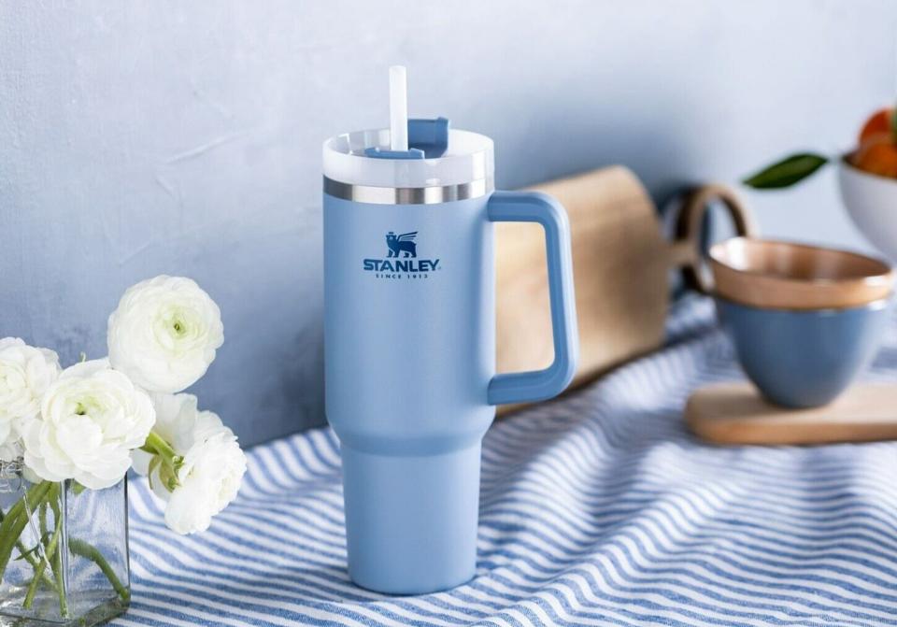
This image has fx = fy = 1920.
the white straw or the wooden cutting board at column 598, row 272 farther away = wooden cutting board
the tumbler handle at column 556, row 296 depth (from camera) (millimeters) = 1144
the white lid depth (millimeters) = 1095
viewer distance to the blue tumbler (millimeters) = 1120
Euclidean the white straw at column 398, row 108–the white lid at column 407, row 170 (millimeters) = 43
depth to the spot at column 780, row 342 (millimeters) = 1402
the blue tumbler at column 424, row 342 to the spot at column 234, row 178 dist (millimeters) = 256
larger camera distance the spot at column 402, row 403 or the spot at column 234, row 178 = spot at column 234, row 178
